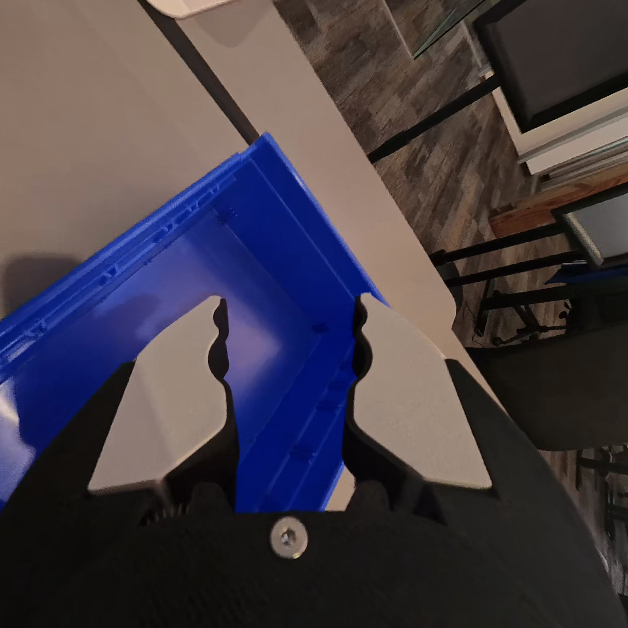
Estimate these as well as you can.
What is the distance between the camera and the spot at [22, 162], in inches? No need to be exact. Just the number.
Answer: 8
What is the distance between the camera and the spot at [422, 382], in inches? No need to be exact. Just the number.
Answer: 3
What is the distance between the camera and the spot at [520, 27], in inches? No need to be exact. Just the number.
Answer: 22
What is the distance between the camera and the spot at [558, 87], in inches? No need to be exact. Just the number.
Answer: 24
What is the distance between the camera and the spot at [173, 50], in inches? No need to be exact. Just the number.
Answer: 12
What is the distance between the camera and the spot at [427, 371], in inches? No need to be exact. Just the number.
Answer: 4
